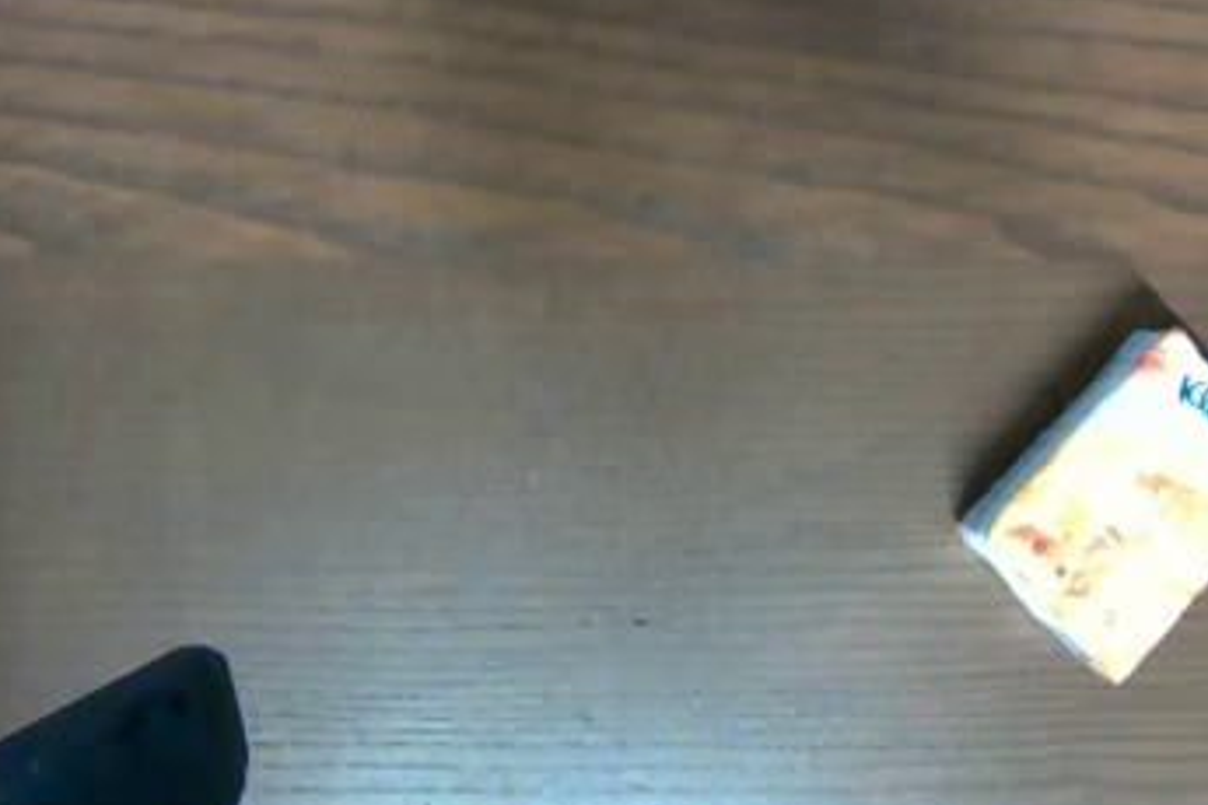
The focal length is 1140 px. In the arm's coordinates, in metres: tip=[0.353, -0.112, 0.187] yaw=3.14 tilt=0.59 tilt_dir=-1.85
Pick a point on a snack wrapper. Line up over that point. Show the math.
Snack wrapper: pixel (1160, 470)
Going straight down, the gripper lands at: (631, 533)
Offset right in the picture ≈ 0.129 m
Offset up in the picture ≈ 0.017 m
Picture right, in the arm's axes = (cos(yaw), sin(yaw)) = (cos(3.14), sin(3.14)) = (-1.000, 0.002)
Picture up, in the arm's axes = (-sin(yaw), cos(yaw)) = (-0.002, -1.000)
Move = offset right × picture right + offset up × picture up = 0.129 × (-1.000, 0.002) + 0.017 × (-0.002, -1.000) = (-0.129, -0.017) m
Goal = tip + move = (0.353, -0.112) + (-0.129, -0.017) = (0.224, -0.129) m
Length of the move = √((-0.129)² + (-0.017)²) = 0.130 m
Lined up to begin with (within 0.02 m)? 0.130 ≥ 0.02, so no
